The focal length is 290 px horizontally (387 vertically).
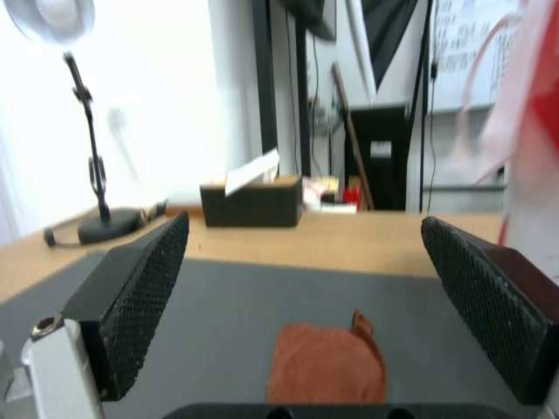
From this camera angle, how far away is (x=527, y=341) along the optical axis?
3.04 inches

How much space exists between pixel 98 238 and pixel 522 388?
775mm

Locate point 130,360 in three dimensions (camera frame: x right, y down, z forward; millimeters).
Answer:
(-40, 31, 78)

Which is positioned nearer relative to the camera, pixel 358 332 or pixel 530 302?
pixel 530 302

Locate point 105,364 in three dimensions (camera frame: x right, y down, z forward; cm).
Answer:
(-4.2, 2.8, 6.9)

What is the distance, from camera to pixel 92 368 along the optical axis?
69mm

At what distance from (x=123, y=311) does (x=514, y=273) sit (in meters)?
0.112

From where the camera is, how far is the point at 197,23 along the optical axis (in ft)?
2.774

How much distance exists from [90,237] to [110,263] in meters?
0.715

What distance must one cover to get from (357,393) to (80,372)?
233mm

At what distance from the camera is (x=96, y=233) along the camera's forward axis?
677 mm

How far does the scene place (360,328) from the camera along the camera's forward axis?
0.312 meters

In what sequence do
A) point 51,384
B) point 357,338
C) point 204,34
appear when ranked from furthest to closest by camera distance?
1. point 204,34
2. point 357,338
3. point 51,384

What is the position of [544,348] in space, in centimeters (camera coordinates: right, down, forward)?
(6.9, 2.7, 7.4)

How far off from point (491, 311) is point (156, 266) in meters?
0.107

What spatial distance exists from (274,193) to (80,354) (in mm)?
558

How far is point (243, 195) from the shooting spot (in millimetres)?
636

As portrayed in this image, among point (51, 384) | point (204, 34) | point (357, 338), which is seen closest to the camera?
point (51, 384)

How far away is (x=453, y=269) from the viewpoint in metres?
0.109

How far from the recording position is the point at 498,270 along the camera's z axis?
89mm

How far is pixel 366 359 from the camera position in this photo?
275 mm

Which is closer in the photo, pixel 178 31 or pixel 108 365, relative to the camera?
pixel 108 365
